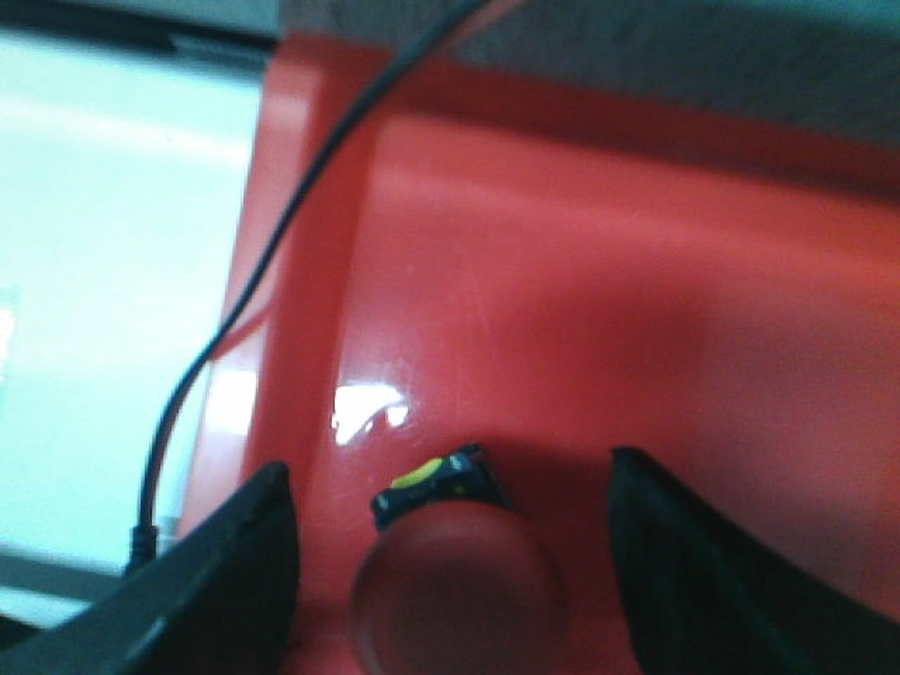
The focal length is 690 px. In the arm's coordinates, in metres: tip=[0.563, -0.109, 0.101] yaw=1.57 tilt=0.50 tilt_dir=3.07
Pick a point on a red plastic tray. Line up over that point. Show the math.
Red plastic tray: pixel (544, 273)
Spot straight below the gripper: (463, 511)
Offset right in the image ≈ 0.027 m
Offset up in the image ≈ 0.055 m
Image right, in the arm's axes = (cos(yaw), sin(yaw)) = (cos(1.57), sin(1.57)) = (0.001, 1.000)
Image up, in the arm's axes = (-sin(yaw), cos(yaw)) = (-1.000, 0.001)
Move = offset right × image right + offset up × image up = 0.027 × (0.001, 1.000) + 0.055 × (-1.000, 0.001) = (-0.055, 0.027) m
Target = tip + move = (0.563, -0.109) + (-0.055, 0.027) = (0.508, -0.082) m
Length of the move = √((-0.055)² + 0.027²) = 0.061 m
Lined up to begin with (within 0.02 m)? 0.061 ≥ 0.02, so no
